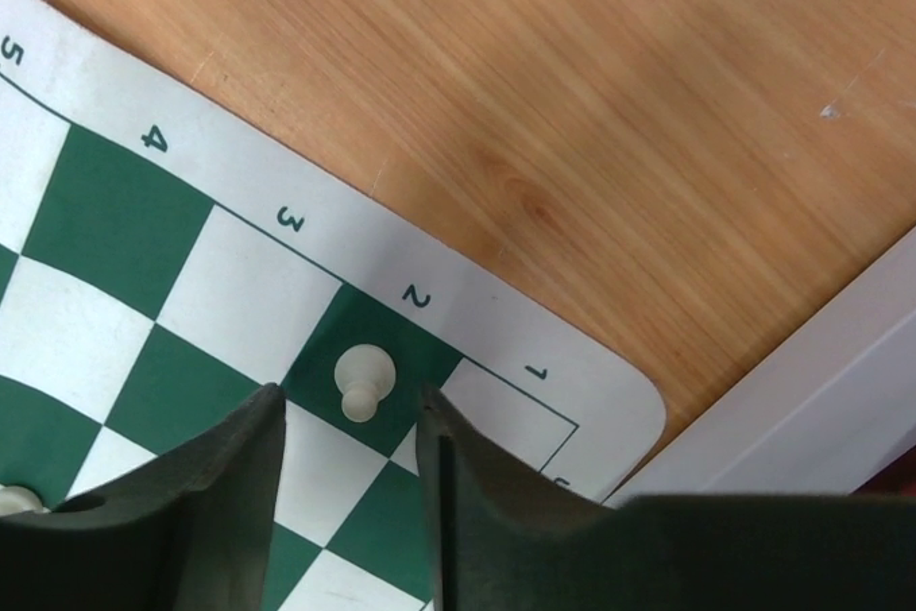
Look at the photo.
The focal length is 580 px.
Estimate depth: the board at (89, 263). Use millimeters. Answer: 150 millimeters or so.
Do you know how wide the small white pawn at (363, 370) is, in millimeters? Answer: That'd be about 16 millimeters.
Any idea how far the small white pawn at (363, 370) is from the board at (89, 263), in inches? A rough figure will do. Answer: It comes to 3 inches.
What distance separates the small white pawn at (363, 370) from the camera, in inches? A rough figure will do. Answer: Close to 6 inches.
